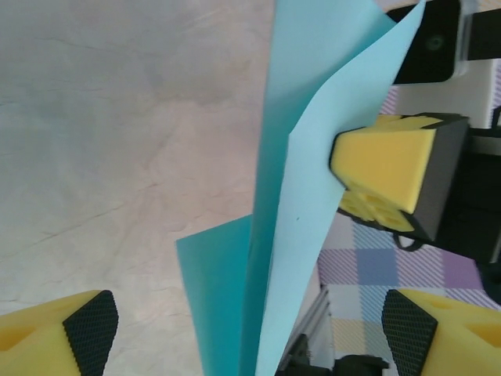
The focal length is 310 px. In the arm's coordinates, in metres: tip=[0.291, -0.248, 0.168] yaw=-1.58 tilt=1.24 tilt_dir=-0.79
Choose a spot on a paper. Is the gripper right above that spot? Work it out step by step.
Paper: at (322, 37)
Where the gripper would land: left of the picture
Gap right in the picture ≈ 0.005 m
Gap up in the picture ≈ 0.092 m
Picture right, in the arm's axes = (cos(yaw), sin(yaw)) = (cos(-1.58), sin(-1.58)) = (-0.009, -1.000)
Picture up, in the arm's axes = (-sin(yaw), cos(yaw)) = (1.000, -0.009)
Move = gap right · picture right + gap up · picture up = 0.005 · (-0.009, -1.000) + 0.092 · (1.000, -0.009) = (0.092, -0.006) m
Target = tip + move = (0.291, -0.248) + (0.092, -0.006) = (0.383, -0.254) m
Length of the move = √(0.092² + (-0.006)²) = 0.092 m
Lined up (within 0.02 m)? 0.092 ≥ 0.02, so no
